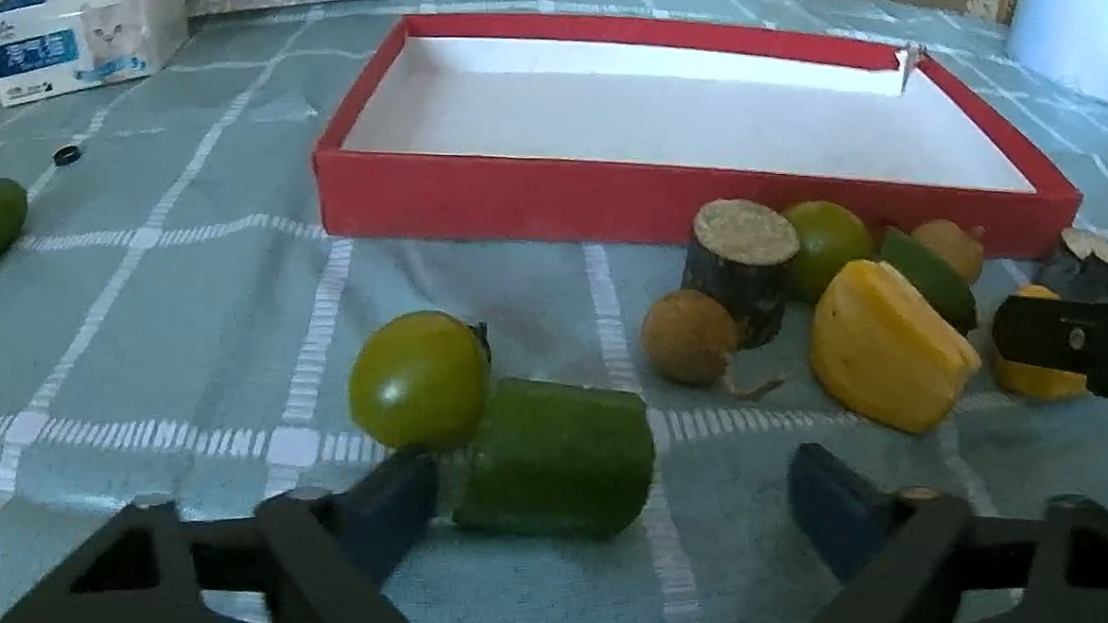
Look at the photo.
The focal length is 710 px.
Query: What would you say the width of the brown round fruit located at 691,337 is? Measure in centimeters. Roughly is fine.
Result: 3 cm
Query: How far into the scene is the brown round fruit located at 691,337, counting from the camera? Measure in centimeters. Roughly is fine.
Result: 19 cm
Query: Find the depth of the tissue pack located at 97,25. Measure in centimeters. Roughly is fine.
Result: 34 cm
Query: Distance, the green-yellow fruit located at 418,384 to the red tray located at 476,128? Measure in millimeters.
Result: 203 mm
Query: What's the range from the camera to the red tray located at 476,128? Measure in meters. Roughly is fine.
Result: 0.33 m
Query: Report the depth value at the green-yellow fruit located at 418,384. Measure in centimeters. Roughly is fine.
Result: 15 cm
